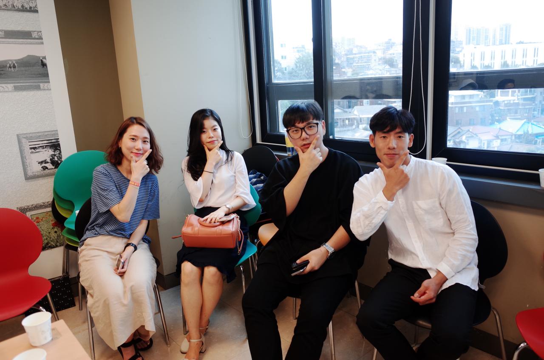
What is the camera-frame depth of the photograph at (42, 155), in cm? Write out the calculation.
Edges: (37, 132), (44, 177)
Real size parallel to the image plane ~ 29.6 cm
Size in pixels = sqrt((44 - 37)**2 + (177 - 132)**2) = 46 px
Focal length ~ 420 px
Distance from the camera = focal length * real size / size in pixels = 420 * 29.6 / 46 = 270.3 cm
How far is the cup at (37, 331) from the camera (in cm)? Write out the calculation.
Edges: (37, 312), (37, 346)
Real size parallel to the image plane ~ 9.6 cm
Size in pixels = 346 - 312 = 34 px
Distance from the camera = focal length * real size / size in pixels = 420 * 9.6 / 34 = 118.6 cm
